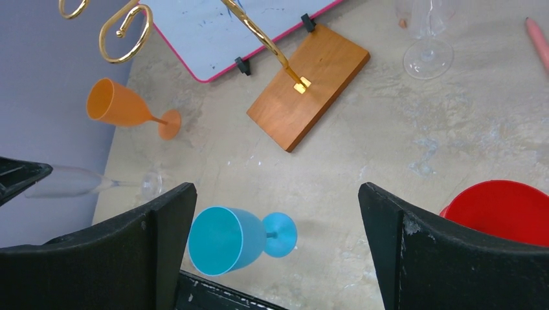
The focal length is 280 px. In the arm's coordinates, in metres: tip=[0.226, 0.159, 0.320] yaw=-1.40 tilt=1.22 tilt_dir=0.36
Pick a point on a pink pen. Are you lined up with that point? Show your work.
Pink pen: pixel (534, 30)
Spot straight below the gripper: (375, 221)
Gap right in the image ≈ 0.228 m
Gap up in the image ≈ 0.237 m
Image right, in the arm's axes = (cos(yaw), sin(yaw)) = (cos(-1.40), sin(-1.40)) = (0.170, -0.985)
Image up, in the arm's axes = (-sin(yaw), cos(yaw)) = (0.985, 0.170)
Move = gap right × image right + gap up × image up = 0.228 × (0.170, -0.985) + 0.237 × (0.985, 0.170) = (0.272, -0.184) m
New position = tip + move = (0.226, 0.159) + (0.272, -0.184) = (0.498, -0.025) m
Length of the move = √(0.272² + (-0.184)²) = 0.328 m
Lined up (within 0.02 m)? 0.328 ≥ 0.02, so no
